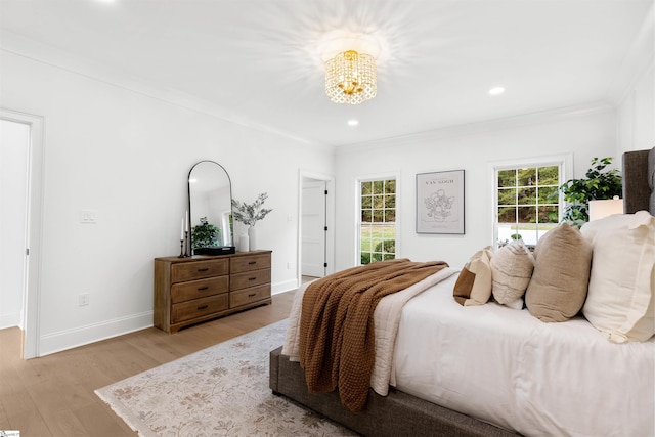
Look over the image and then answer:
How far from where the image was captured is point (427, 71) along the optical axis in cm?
299

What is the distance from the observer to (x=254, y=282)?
4062 millimetres

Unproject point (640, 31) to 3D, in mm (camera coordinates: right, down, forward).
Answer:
(2352, -1409, 2338)

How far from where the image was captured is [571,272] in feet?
4.59

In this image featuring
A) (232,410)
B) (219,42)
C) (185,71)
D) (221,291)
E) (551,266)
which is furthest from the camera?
(221,291)

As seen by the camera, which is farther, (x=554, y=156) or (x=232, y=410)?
(x=554, y=156)

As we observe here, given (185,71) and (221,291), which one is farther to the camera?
(221,291)

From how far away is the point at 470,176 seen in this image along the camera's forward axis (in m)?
4.62

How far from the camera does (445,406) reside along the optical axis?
4.71 feet

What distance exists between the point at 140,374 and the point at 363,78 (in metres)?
2.91

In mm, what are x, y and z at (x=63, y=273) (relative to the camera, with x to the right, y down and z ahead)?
(-2357, 494, 2779)

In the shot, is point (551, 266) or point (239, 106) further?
point (239, 106)

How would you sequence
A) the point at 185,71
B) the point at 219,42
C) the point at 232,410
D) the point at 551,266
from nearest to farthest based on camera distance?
the point at 551,266 < the point at 232,410 < the point at 219,42 < the point at 185,71

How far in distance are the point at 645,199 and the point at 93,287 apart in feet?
14.8

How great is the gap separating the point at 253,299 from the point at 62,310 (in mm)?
1897

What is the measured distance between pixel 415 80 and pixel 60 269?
3.79m

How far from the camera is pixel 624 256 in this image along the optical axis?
1275 mm

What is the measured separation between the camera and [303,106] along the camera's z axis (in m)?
3.96

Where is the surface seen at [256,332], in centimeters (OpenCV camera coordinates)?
(-74, 117, 321)

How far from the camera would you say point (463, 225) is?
4.64m

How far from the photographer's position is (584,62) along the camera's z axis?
9.32 feet

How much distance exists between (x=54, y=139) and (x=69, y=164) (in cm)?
22

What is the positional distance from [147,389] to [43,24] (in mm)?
2782
